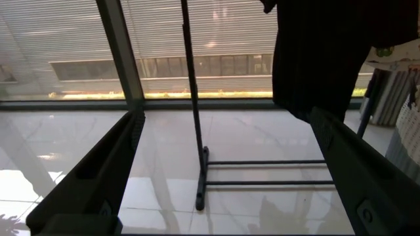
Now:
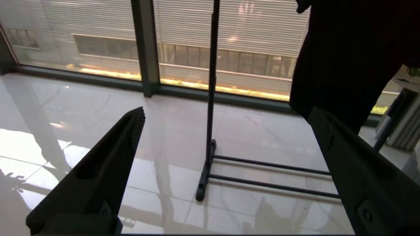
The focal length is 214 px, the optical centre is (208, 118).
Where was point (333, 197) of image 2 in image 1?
[330, 184]
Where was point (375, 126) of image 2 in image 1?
[358, 108]
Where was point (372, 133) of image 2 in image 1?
[357, 115]
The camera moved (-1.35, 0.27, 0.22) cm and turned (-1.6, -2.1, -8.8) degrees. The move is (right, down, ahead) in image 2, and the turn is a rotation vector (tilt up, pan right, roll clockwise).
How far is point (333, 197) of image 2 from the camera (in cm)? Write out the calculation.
In image 1: (330, 184)
Lens distortion: small
Without the rotation = (330, 184) rotated by (1.6, 2.1, 8.8) degrees = (328, 197)
Parallax in x = 328 - 333 = -5 px, too small to triangulate
Estimated depth ~ 76.4 cm
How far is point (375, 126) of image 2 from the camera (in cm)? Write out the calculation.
In image 1: (358, 108)
Lens distortion: small
Without the rotation = (358, 108) rotated by (1.6, 2.1, 8.8) degrees = (370, 126)
Parallax in x = 370 - 375 = -5 px, too small to triangulate
Estimated depth ~ 121.1 cm
